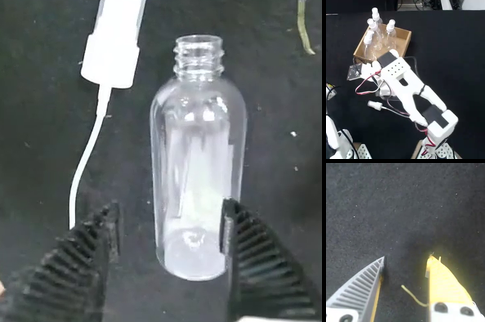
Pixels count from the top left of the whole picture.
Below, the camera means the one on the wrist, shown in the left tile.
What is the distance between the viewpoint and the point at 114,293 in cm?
24.4

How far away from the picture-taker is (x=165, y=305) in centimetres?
24.6

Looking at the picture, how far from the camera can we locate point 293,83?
0.569 feet

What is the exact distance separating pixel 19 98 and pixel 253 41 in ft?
0.38

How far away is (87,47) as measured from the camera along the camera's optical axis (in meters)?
0.17

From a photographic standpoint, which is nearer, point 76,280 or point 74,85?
point 76,280

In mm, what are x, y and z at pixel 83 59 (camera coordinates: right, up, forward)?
(-36, 47, 174)

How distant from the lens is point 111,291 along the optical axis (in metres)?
0.24

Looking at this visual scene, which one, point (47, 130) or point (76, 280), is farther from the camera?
point (47, 130)

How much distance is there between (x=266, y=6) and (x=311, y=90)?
4.4 cm

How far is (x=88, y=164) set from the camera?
200 millimetres

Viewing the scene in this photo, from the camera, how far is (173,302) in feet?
0.80

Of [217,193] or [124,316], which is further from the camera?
[124,316]

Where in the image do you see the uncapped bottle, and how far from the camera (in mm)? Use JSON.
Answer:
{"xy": [198, 180], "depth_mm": 164}

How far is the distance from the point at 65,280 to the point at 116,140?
0.10m

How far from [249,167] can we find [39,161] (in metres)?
0.11

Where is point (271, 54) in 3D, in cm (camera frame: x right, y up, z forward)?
(4.9, 4.8, 16.8)

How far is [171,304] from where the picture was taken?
0.805ft
